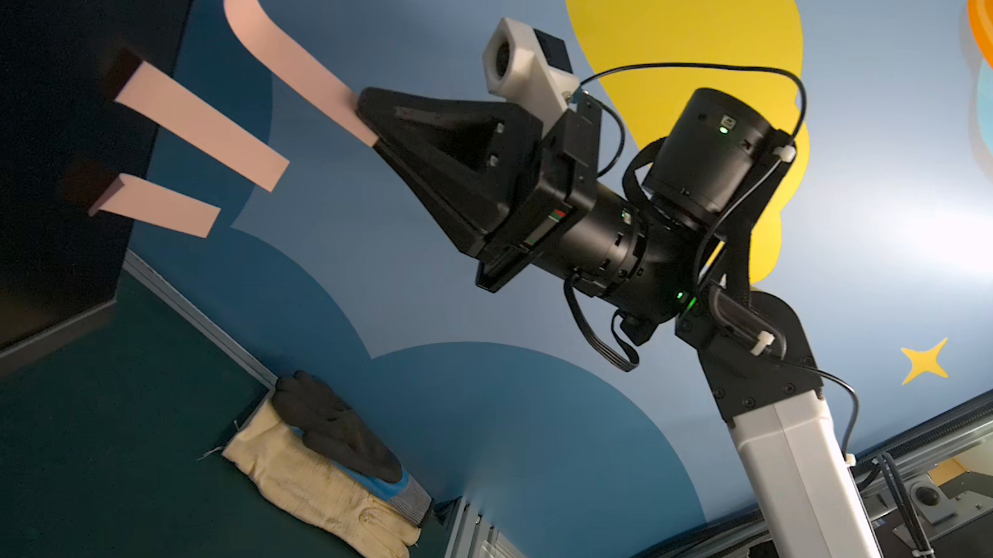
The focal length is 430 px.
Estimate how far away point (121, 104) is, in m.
0.167
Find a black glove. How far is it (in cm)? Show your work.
Position in the image: (312, 409)
Opposite edges: (281, 377), (377, 478)
Apparent span = sqrt((377 - 281)**2 + (478 - 377)**2) = 139 px
Real span ~ 15.9 cm
Distance = focal length * real span / apparent span = 430 * 15.9 / 139 = 49.2 cm
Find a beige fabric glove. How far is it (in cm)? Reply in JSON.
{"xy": [304, 484], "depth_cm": 48.2}
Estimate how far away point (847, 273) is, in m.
0.504
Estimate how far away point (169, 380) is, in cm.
42.7
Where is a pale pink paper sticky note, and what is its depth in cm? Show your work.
Position in the image: (133, 198)
Opposite edges: (103, 193), (216, 216)
Apparent span = sqrt((216 - 103)**2 + (216 - 193)**2) = 115 px
Real span ~ 5.7 cm
Distance = focal length * real span / apparent span = 430 * 5.7 / 115 = 21.3 cm
